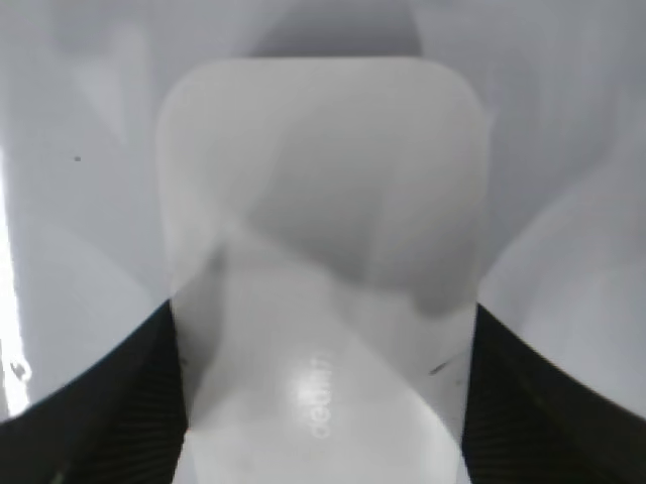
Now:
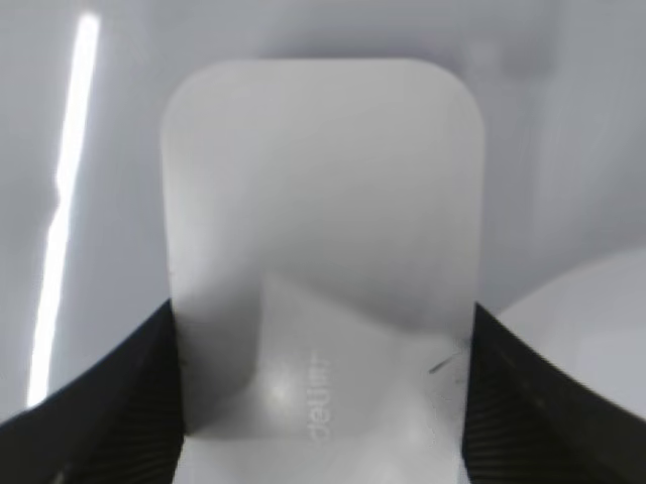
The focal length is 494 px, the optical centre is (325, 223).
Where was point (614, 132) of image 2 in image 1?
[92, 244]
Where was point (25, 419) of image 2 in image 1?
on the gripper
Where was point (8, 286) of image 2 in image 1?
out of view
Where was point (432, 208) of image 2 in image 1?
out of view
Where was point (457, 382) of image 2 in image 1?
moved
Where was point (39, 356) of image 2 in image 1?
out of view
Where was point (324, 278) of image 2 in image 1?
out of view
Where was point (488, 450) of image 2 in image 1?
on the gripper
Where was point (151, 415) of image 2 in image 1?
on the gripper
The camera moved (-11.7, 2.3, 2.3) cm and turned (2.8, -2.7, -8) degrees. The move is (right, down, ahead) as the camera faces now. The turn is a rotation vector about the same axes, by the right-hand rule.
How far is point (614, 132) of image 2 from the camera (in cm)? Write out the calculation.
In image 1: (92, 244)
Lens distortion: small
With the camera's turn undone = (92, 244) rotated by (-2.8, 2.7, 8) degrees = (117, 237)
Parallax in x = 117 − 614 = -497 px
Pixels from centre = 117 − 325 = -208 px
Depth = (focal length × move right − pixels from centre × move ahead) / parallax = (494 × (-11.7) − (-208) × 2.3) / (-497) = (-5779.8 − (-478.4)) / (-497) = -5301.4 / (-497) = 10.7 cm
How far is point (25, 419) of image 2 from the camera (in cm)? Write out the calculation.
In image 1: it moves with the camera, so can't triangulate
Depth by eye ≈ 7.2 cm
